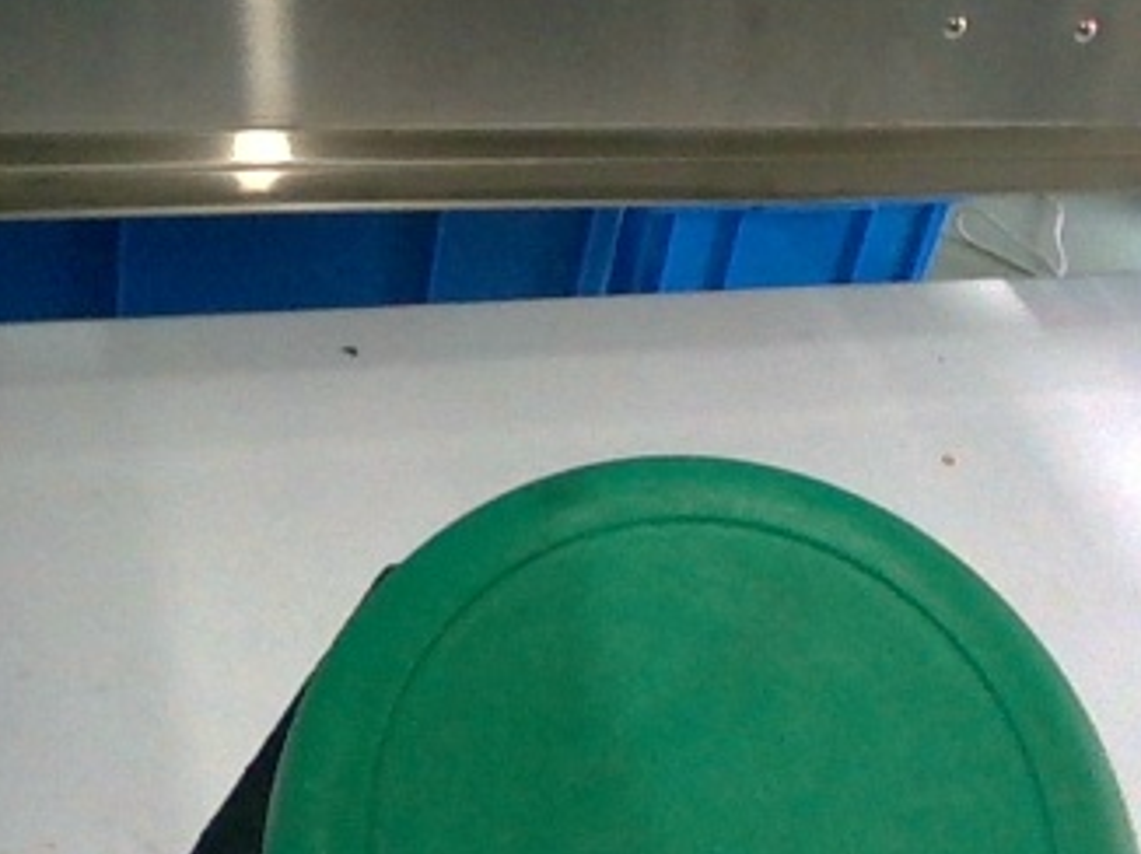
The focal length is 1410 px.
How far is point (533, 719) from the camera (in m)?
0.07
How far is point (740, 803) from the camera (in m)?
0.07
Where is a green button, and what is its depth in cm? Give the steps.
Position in the image: (701, 796)
Opposite edges: (274, 784), (1114, 784)
Size in the image = 1114 - 274 = 840 px
Physical size: about 4.1 cm
Depth = focal length * physical size / size in the image = 1410 * 4.1 / 840 = 6.9 cm
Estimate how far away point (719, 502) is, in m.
0.07
